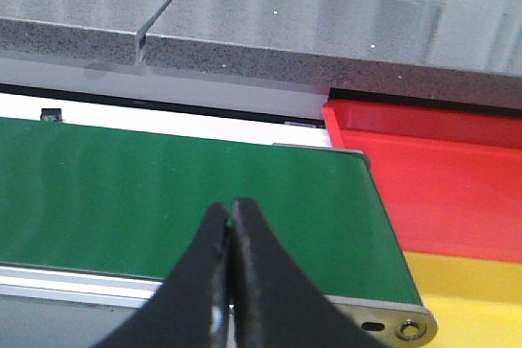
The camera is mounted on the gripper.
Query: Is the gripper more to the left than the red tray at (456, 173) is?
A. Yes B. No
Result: A. Yes
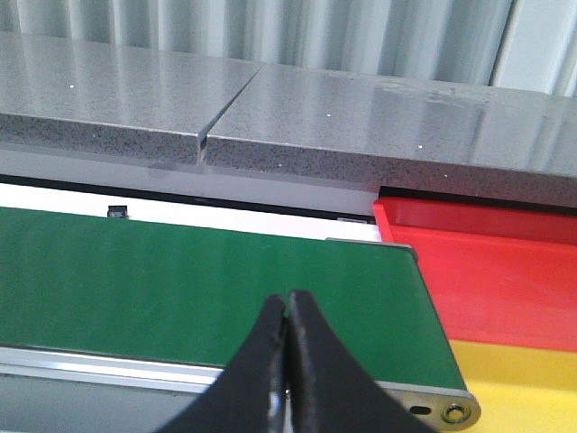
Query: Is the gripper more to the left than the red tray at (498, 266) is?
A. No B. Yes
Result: B. Yes
